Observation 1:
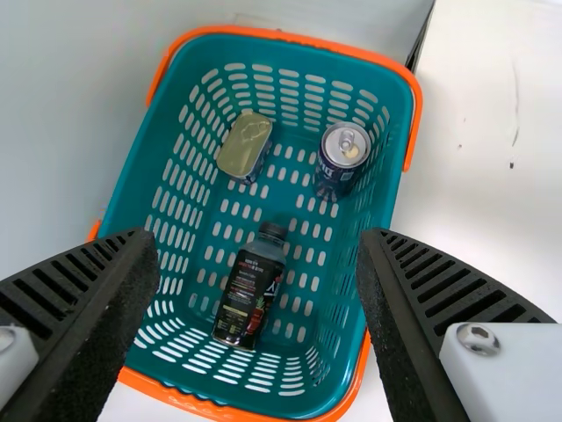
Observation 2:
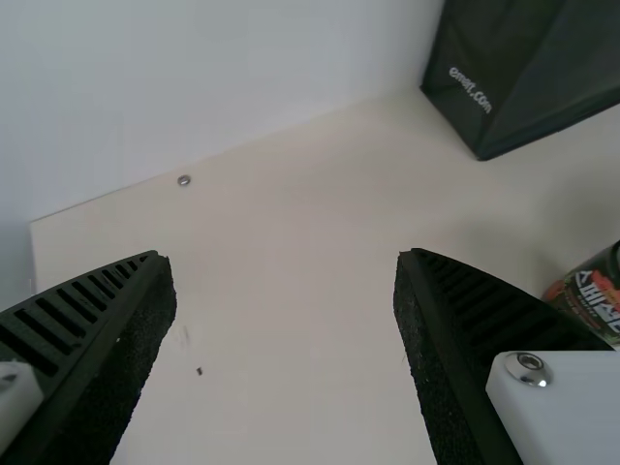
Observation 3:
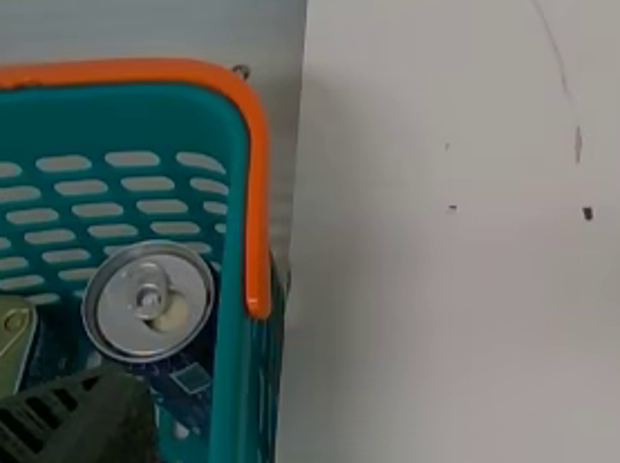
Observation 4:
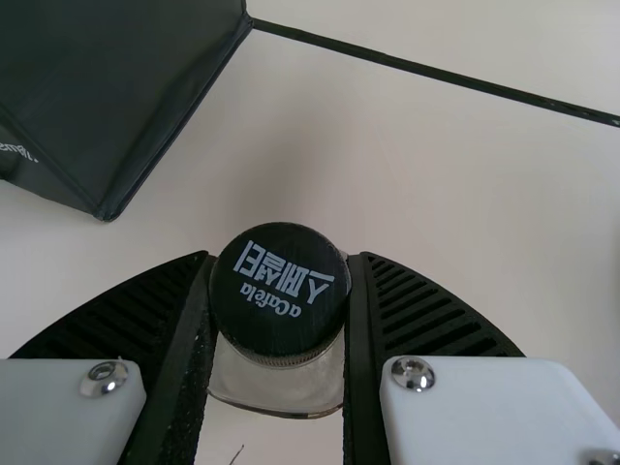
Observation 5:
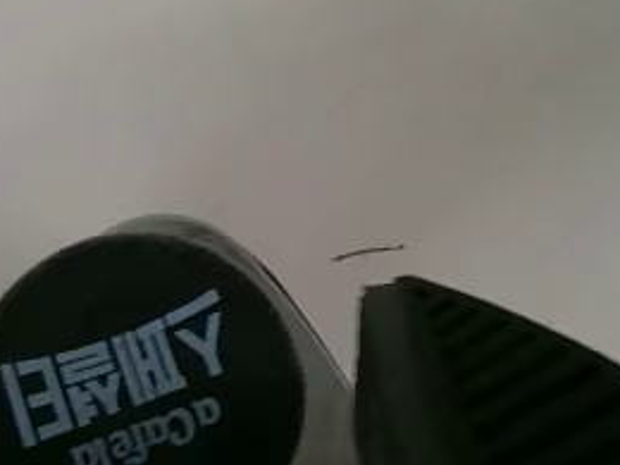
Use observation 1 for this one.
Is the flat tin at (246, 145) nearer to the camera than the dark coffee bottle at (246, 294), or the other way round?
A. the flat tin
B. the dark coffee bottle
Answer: B.
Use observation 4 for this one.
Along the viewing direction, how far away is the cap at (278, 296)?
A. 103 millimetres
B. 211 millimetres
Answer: A.
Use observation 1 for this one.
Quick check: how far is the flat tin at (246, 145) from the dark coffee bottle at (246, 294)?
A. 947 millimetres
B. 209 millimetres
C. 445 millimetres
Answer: B.
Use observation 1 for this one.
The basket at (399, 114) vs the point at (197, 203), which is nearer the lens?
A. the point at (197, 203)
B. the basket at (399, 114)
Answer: B.
